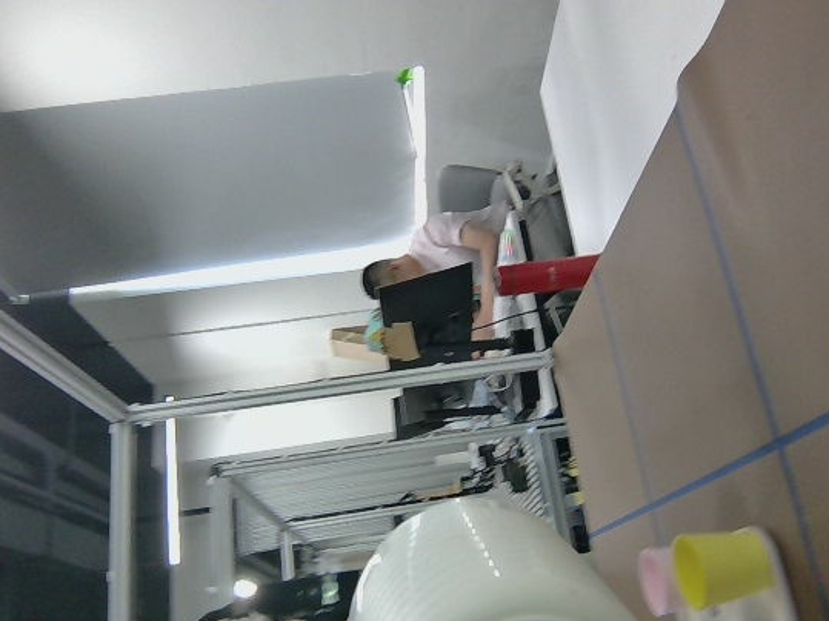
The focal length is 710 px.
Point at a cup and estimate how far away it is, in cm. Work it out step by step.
Position in the image: (720, 567)
Opposite edges: (676, 574), (771, 564)
Span in pixels = sqrt((771 - 676)^2 + (574 - 564)^2) = 96 px
True span: about 9.8 cm
Distance = focal length * true span / span in pixels = 710 * 9.8 / 96 = 72.5 cm
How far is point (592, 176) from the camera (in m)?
1.462
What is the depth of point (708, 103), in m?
0.735
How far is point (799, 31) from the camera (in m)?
0.573
